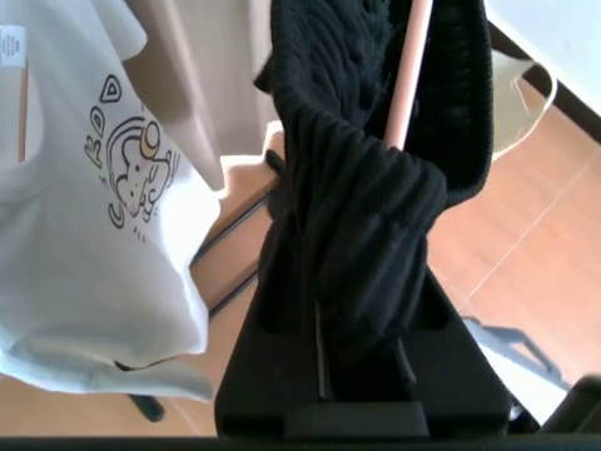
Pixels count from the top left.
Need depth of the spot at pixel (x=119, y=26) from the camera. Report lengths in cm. 52.9cm or so.
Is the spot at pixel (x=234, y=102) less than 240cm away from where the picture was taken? yes
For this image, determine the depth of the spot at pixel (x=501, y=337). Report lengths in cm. I'd estimate 101.7cm.
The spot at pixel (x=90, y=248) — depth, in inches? The spot at pixel (x=90, y=248) sits about 14.3in away.
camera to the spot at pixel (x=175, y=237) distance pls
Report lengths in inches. Approximately 29.6in.
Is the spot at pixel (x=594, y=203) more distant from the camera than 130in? no
